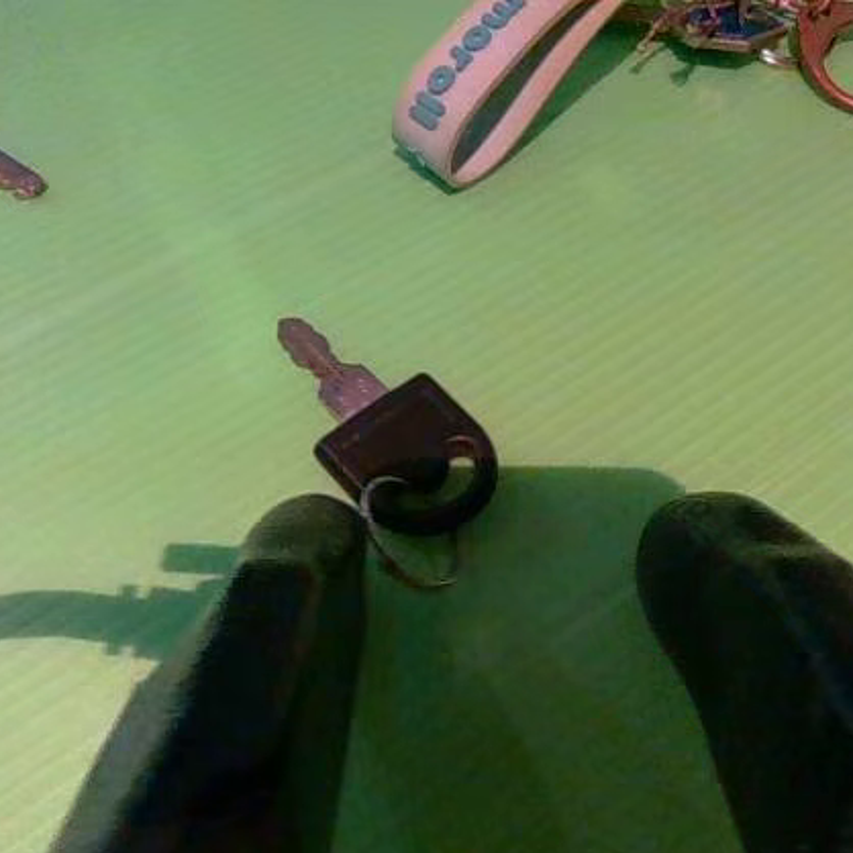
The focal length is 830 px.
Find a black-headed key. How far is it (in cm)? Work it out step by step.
Pixel: (396, 443)
Endpoints: (326, 468), (422, 373)
Apparent span = √((422 - 326)² + (468 - 373)²) = 135 px
True span ≈ 2.0 cm
Depth = focal length · true span / apparent span = 830 · 2.0 / 135 = 12.3 cm
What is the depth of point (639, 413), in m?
0.120
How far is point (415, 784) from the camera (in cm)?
9.7
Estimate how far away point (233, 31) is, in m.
0.158
